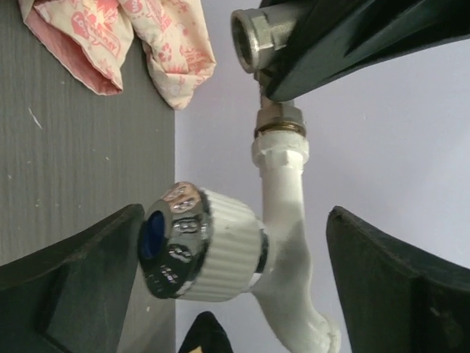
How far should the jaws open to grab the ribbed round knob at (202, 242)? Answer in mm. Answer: 43 millimeters
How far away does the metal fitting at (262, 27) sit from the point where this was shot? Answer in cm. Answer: 13.8 centimeters
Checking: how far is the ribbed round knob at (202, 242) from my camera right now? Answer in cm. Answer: 10.9 centimeters
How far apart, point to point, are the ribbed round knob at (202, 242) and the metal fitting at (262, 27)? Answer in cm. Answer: 8.4 centimeters
